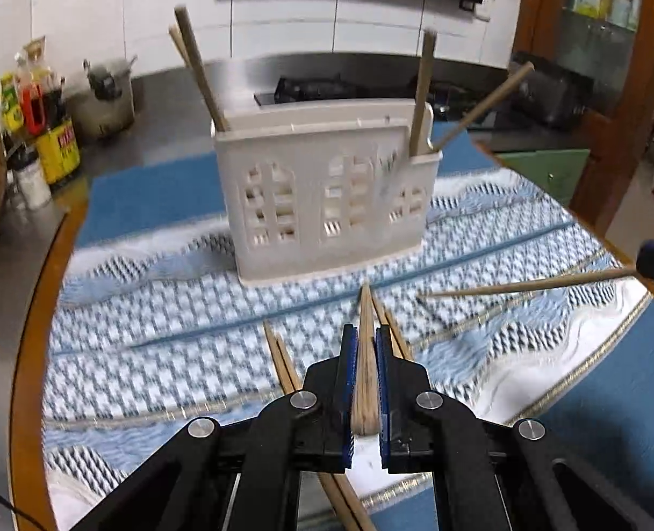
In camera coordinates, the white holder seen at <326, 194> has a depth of 255 millimetres.
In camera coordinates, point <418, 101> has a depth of 201 millimetres.
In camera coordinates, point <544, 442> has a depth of 56 millimetres.
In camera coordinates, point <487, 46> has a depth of 1033 millimetres.
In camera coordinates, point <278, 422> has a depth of 73 millimetres.
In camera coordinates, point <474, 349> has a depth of 252 millimetres.
